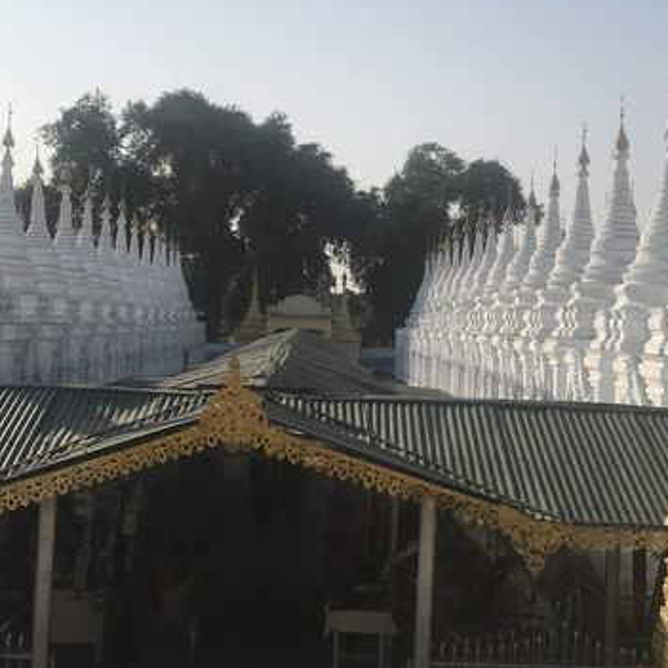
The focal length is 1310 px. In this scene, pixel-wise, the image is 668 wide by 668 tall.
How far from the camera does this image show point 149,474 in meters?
21.7

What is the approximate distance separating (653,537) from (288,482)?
48.7 ft

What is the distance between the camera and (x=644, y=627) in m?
14.1

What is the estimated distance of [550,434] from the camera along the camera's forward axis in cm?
1285

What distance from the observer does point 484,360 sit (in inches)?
1715

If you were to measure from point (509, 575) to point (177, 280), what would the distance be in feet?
193

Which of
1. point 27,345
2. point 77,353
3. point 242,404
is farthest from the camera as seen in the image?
point 77,353

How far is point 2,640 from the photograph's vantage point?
533 inches

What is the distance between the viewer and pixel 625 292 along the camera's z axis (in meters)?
25.7

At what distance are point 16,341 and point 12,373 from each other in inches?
33.3

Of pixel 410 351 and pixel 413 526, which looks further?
pixel 410 351

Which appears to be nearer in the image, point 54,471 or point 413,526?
point 54,471

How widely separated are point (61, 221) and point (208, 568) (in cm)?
2864

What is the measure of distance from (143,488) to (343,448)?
9762 mm

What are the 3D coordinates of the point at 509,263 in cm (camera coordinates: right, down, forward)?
(599, -241, 4502)

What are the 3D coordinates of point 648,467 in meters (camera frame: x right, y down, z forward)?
(2.91, 1.24, 12.31)

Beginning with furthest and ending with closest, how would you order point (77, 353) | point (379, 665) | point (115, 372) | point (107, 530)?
point (115, 372) → point (77, 353) → point (107, 530) → point (379, 665)

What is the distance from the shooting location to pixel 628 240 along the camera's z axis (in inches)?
1169

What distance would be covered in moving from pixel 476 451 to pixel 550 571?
564 cm

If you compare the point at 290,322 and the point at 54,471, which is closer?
the point at 54,471

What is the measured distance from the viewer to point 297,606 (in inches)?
681

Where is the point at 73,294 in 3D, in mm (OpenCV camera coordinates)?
(-8542, -1308, 42745)

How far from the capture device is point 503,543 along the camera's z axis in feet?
61.3
